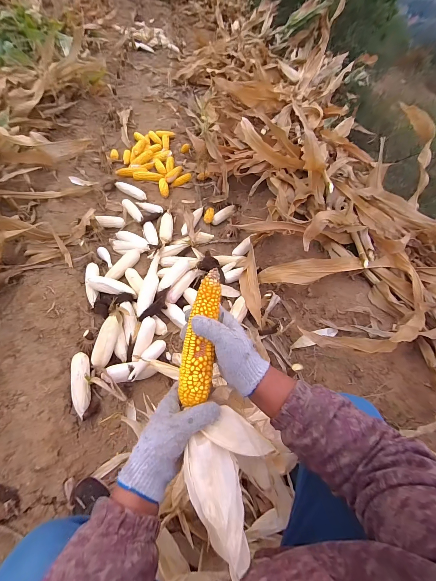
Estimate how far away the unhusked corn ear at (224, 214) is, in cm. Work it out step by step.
Edge pixels: (211, 223), (236, 206)
Actual span: about 17.1 cm
Apparent span = sqrt((236 - 211)^2 + (223 - 206)^2) = 30 px
Focal length: about 250 px
Depth = focal length * actual span / apparent span = 250 * 17.1 / 30 = 142.5 cm
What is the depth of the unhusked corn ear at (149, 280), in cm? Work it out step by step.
Edge pixels: (159, 253), (138, 317)
Actual span: about 28.0 cm
Apparent span = sqrt((159 - 138)^2 + (317 - 253)^2) = 67 px
Depth = focal length * actual span / apparent span = 250 * 28.0 / 67 = 104.5 cm
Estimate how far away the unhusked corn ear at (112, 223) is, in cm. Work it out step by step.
Edge pixels: (96, 221), (125, 223)
Actual span: about 14.8 cm
Apparent span = sqrt((125 - 96)^2 + (223 - 221)^2) = 29 px
Depth = focal length * actual span / apparent span = 250 * 14.8 / 29 = 127.6 cm
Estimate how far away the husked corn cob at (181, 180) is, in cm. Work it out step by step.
Edge pixels: (171, 185), (191, 175)
Actual span: about 13.8 cm
Apparent span = sqrt((191 - 171)^2 + (185 - 175)^2) = 22 px
Depth = focal length * actual span / apparent span = 250 * 13.8 / 22 = 156.8 cm
